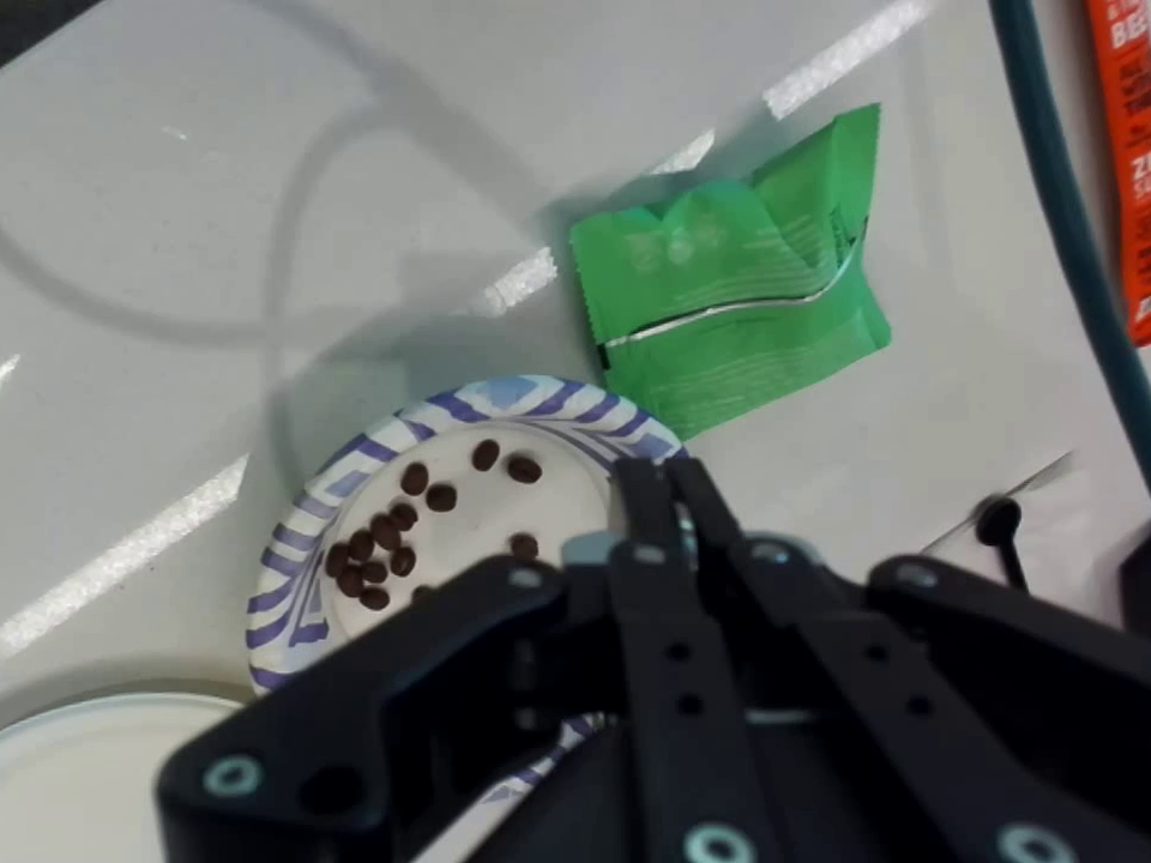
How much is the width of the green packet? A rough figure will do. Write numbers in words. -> four inches
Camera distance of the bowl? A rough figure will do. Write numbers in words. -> nine inches
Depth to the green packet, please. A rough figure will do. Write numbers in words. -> ten inches
